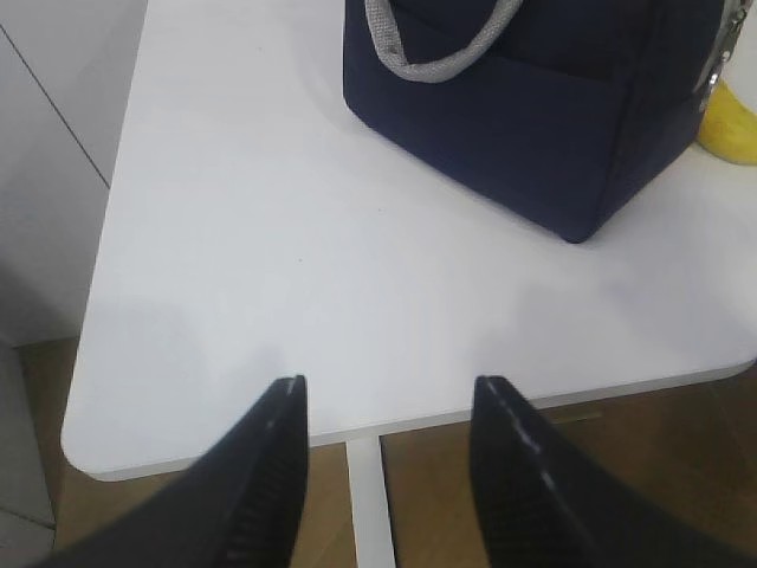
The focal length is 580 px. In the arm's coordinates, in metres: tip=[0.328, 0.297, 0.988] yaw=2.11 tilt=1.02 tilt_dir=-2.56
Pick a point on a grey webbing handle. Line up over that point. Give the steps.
Grey webbing handle: pixel (382, 24)
Spot straight below the gripper: (407, 560)
Offset right in the picture ~ -0.006 m
Offset up in the picture ~ 0.240 m
Picture right, in the arm's axes = (cos(yaw), sin(yaw)) = (cos(2.11), sin(2.11)) = (-0.513, 0.858)
Picture up, in the arm's axes = (-sin(yaw), cos(yaw)) = (-0.858, -0.513)
Move = offset right * picture right + offset up * picture up = -0.006 * (-0.513, 0.858) + 0.240 * (-0.858, -0.513) = (-0.203, -0.128) m
New position = tip + move = (0.328, 0.297) + (-0.203, -0.128) = (0.125, 0.169) m
Length of the move = sqrt((-0.203)**2 + (-0.128)**2) = 0.240 m
Lined up before moving (within 0.02 m)? 0.240 >= 0.02, so no
